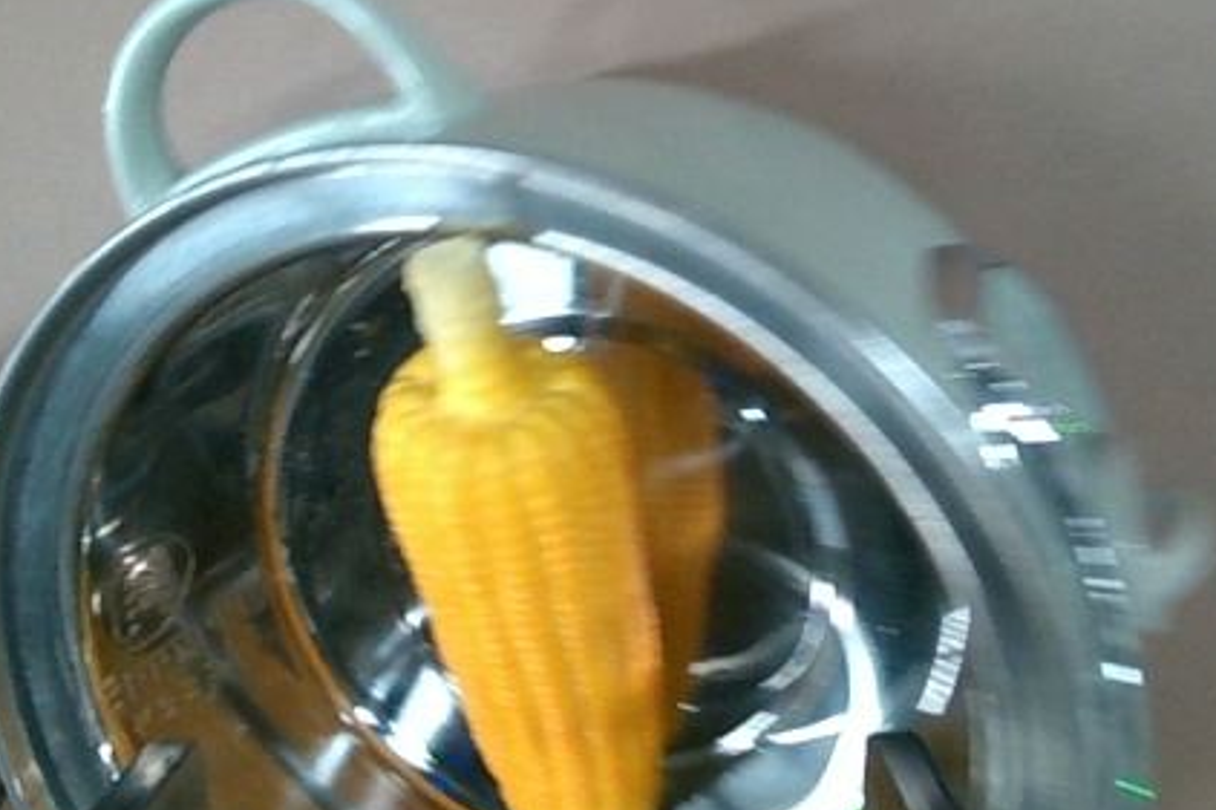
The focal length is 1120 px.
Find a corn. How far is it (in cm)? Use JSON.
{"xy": [502, 462], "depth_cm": 22.2}
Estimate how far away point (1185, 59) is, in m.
0.263
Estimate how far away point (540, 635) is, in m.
0.239
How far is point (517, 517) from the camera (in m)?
0.227
